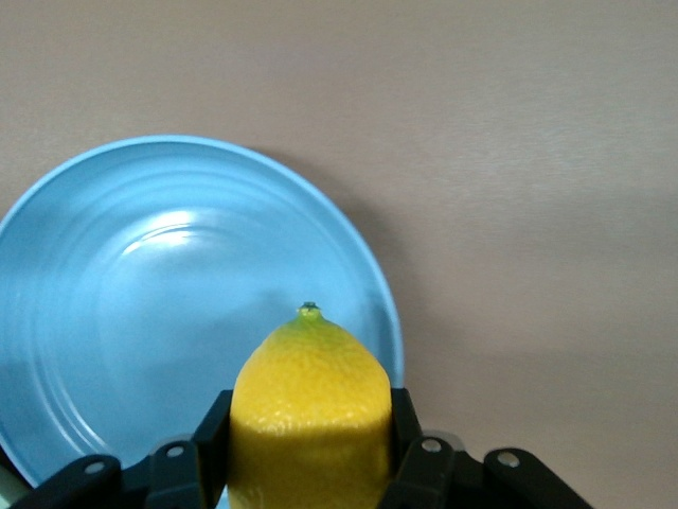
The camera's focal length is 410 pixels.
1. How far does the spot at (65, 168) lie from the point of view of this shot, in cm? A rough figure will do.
around 17 cm
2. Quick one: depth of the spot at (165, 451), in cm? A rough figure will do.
around 11 cm
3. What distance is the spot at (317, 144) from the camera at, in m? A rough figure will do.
around 0.19 m
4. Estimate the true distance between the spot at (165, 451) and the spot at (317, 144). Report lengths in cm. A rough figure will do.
around 14 cm
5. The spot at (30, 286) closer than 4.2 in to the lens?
nope
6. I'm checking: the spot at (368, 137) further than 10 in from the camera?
nope
